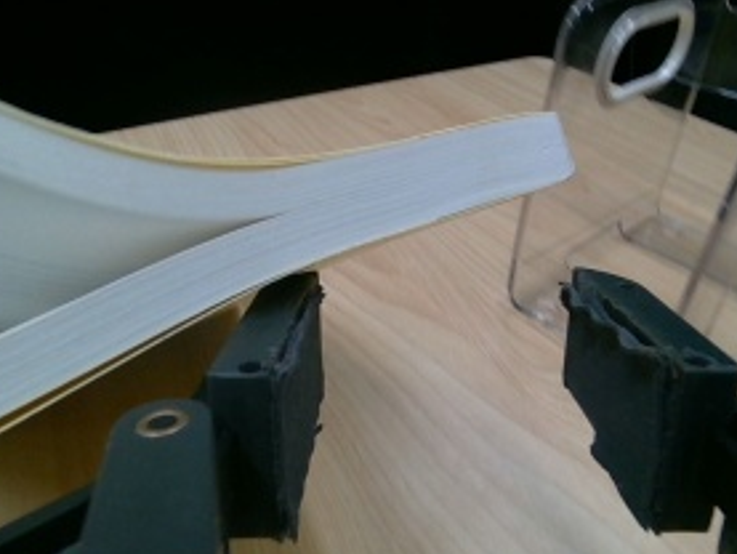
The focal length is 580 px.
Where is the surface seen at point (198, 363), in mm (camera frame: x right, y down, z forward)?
(-76, 39, 265)

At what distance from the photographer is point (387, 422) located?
23.6 cm

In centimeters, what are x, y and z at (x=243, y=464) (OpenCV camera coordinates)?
(-1.5, 2.3, 7.2)

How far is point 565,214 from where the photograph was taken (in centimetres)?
27.8

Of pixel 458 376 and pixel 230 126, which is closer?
pixel 458 376

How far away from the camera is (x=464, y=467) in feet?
0.716

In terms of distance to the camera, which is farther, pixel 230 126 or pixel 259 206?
pixel 230 126

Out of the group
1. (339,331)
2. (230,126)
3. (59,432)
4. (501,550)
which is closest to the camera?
(501,550)

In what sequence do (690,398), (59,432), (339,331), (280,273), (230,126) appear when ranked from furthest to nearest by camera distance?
(230,126) > (339,331) > (59,432) > (280,273) > (690,398)

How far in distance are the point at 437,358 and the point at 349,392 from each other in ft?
0.145

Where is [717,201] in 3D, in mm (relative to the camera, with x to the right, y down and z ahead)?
(232, -51, 373)

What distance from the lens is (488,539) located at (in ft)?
0.641

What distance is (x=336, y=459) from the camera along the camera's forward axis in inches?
8.76

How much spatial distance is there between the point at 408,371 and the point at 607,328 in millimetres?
177

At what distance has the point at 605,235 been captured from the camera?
12.73 inches

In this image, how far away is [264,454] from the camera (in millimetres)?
72

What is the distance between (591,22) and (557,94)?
0.094 ft

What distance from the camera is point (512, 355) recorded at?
0.866 ft

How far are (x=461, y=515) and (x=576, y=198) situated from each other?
0.526ft

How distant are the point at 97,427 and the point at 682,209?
354 millimetres

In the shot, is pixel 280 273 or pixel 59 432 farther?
pixel 59 432

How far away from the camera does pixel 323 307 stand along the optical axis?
0.964 ft
